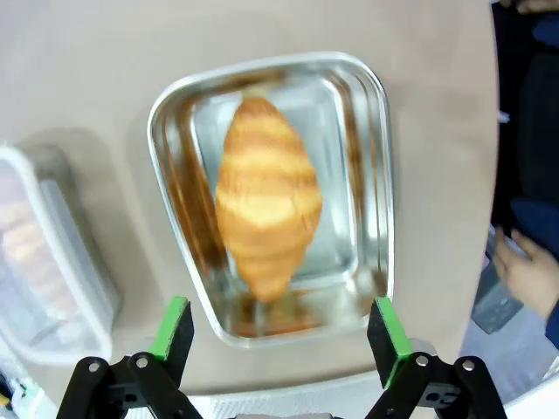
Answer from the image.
To grasp the croissant, the gripper must open about 6.6 centimetres.
Taking depth into account, the croissant near (x=266, y=209) and the uncovered steel container near (x=371, y=131) are 7.7 centimetres apart.
In camera coordinates, the croissant has a depth of 18.0 centimetres.
